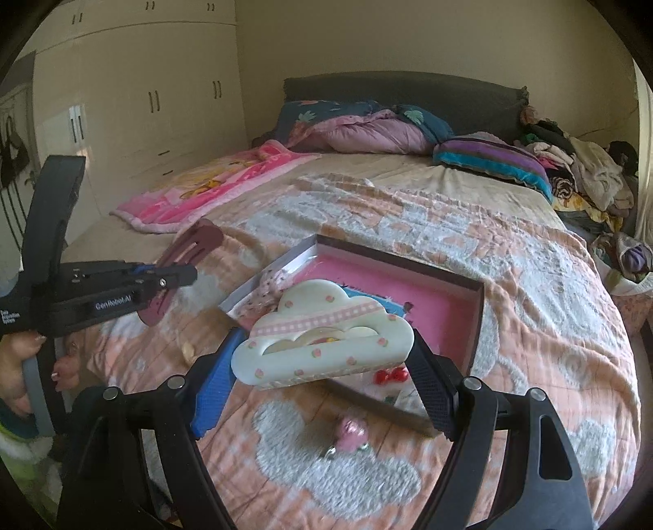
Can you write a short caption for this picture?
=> A robotic gripper holds a pale, cloud-shaped object above a bed in a lived-in bedroom.
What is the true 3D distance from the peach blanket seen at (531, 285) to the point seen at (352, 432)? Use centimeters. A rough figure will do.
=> around 41 cm
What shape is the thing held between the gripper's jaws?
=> A puffy cloud
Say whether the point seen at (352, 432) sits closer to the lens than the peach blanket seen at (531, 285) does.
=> yes
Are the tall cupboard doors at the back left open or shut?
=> The tall cupboard doors are shut.
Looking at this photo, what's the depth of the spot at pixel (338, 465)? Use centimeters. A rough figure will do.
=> around 18 cm
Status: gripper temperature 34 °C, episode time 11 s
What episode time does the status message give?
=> The episode time given is 11 s.
